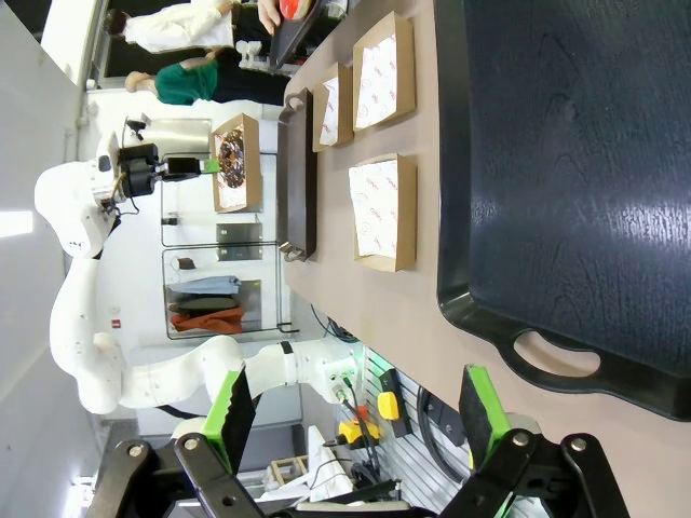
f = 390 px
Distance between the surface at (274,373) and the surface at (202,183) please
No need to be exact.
About 3320 millimeters apart.
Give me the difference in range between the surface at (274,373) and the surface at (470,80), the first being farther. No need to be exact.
The gap is 612 millimeters.
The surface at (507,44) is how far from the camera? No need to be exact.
That's 291 millimeters.
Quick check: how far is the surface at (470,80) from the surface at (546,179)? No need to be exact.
The distance is about 140 millimeters.
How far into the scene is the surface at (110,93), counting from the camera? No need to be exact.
Approximately 3239 millimeters.
